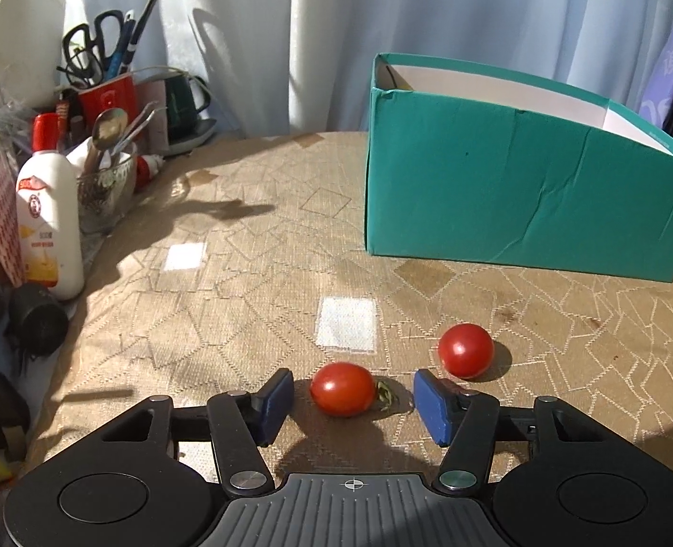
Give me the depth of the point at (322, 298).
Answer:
20.9 centimeters
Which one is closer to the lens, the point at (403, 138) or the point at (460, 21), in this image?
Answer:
The point at (403, 138)
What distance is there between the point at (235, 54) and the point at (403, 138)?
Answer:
32.5 centimeters
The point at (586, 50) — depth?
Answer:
40.8 centimeters
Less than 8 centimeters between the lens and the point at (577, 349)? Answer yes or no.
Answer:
No
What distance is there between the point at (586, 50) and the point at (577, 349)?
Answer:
57.0 centimeters
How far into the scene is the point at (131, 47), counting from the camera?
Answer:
30.2 centimeters
